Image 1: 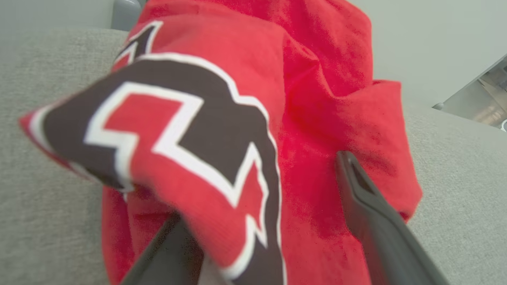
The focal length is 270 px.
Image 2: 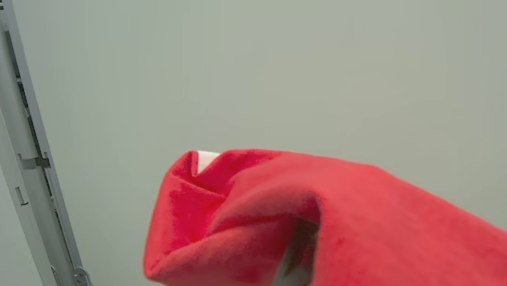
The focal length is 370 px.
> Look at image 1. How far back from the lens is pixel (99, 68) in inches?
6.7
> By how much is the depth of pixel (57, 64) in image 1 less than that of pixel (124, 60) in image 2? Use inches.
22.2
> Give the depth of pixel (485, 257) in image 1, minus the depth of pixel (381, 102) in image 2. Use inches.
-15.8
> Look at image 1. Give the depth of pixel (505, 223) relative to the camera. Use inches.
9.3
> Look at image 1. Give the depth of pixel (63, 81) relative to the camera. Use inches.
6.3
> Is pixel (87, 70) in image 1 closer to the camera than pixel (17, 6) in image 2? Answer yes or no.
yes
